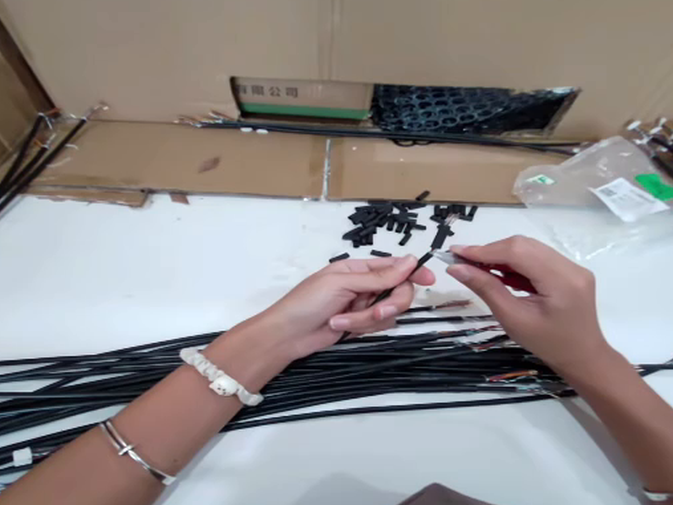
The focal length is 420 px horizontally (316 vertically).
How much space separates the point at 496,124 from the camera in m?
0.567

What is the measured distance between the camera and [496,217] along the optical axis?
44.7 cm

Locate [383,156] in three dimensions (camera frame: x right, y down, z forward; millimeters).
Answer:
(58, -154, 529)

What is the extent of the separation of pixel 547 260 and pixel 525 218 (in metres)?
0.224

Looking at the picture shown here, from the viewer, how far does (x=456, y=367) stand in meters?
0.291

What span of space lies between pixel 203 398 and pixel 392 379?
0.128m

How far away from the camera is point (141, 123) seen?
548 mm

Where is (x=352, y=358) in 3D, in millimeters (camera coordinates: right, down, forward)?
(12, 102, 290)

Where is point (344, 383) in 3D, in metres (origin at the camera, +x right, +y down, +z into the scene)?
(0.006, 0.122, 0.281)

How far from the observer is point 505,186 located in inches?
18.86

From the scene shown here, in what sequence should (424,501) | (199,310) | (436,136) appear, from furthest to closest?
(436,136), (199,310), (424,501)

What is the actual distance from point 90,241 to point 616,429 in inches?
18.03

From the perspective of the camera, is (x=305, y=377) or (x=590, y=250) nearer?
(x=305, y=377)

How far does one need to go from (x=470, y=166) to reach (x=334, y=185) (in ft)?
0.556

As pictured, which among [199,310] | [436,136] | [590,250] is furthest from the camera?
[436,136]

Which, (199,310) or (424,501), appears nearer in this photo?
(424,501)

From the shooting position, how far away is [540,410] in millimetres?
280

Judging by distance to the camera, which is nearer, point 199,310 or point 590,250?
point 199,310

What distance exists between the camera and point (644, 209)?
43.5 centimetres

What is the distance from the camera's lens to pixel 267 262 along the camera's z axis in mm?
385

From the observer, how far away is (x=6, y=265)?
1.200 ft

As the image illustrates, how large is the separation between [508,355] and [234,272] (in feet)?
0.792

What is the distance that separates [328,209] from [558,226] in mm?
238
